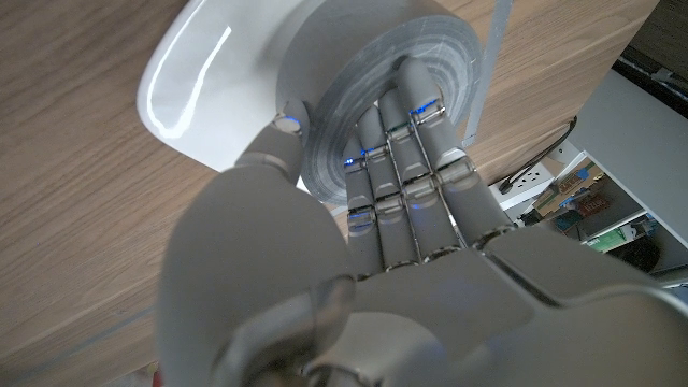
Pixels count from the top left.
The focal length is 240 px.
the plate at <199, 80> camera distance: 16.6 cm
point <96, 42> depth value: 13.7 cm
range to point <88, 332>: 40.1 cm
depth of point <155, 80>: 15.5 cm
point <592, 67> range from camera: 32.5 cm
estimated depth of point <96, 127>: 17.0 cm
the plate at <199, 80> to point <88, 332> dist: 49.2 cm
